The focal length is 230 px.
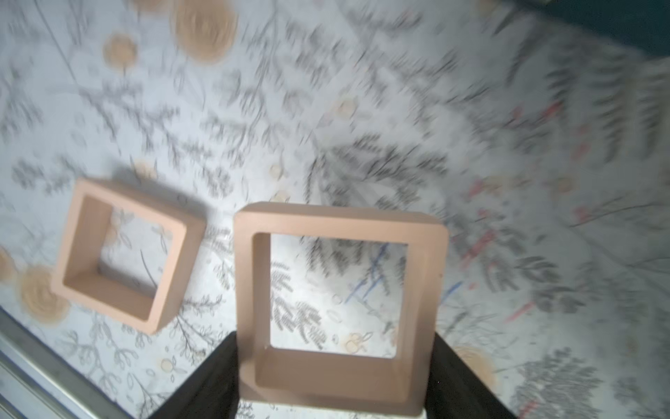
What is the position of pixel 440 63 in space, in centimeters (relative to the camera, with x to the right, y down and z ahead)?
(6.3, -7.9, 13.6)

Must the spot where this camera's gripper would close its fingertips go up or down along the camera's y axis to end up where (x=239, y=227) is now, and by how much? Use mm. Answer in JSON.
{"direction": "up", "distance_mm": 45}

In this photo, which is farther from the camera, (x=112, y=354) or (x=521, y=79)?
(x=112, y=354)

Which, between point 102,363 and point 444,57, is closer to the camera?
point 444,57

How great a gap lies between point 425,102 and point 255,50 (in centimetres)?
10.5

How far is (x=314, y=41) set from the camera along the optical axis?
0.14m

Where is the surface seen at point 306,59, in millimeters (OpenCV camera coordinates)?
(-15, -83, 139)

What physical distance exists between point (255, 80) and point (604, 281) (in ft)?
0.80

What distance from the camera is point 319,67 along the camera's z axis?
0.457 ft

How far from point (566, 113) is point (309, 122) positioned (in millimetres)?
150

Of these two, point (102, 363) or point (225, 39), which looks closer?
point (225, 39)

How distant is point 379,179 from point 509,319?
0.12 m

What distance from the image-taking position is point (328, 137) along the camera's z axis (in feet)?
0.47

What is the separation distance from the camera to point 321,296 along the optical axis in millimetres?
155

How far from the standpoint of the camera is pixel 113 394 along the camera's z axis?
17.1cm

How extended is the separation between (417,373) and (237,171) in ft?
0.44

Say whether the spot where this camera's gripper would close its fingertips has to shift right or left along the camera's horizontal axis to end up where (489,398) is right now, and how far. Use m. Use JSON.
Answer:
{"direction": "right", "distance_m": 0.041}

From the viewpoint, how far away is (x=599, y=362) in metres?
0.15

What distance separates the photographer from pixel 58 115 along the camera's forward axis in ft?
0.49

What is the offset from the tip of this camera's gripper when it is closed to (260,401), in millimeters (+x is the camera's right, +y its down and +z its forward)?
(-26, 13, -12)

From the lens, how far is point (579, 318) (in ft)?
0.49

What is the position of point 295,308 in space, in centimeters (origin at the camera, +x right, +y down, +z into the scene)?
(-2.4, 6.1, 15.6)

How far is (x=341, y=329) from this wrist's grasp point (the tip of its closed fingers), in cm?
6.6

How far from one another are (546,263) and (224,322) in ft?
0.69

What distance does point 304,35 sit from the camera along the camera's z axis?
0.14 meters
